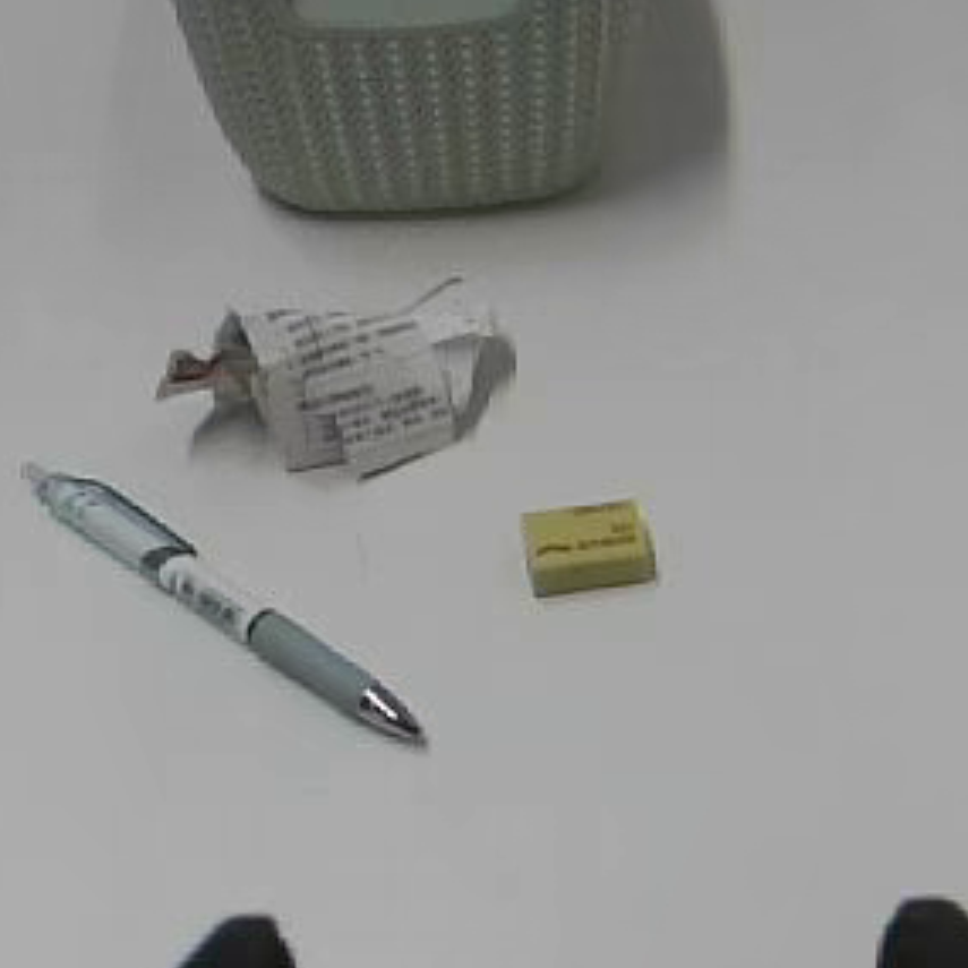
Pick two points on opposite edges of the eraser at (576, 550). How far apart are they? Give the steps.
Physical size ≈ 3.3 cm
Edges: (528, 557), (652, 539)
Apparent size = √((652 − 528)² + (557 − 539)²) = 125 px
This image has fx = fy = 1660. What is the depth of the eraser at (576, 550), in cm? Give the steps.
Distance = focal length × physical size ÷ apparent size = 1660 × 3.3 ÷ 125 = 43.8 cm
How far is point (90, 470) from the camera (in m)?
0.47
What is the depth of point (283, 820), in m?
0.40
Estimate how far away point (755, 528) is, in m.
0.46
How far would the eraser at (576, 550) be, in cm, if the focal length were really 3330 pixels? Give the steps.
Distance = focal length × physical size ÷ apparent size = 3330 × 3.3 ÷ 125 = 87.9 cm
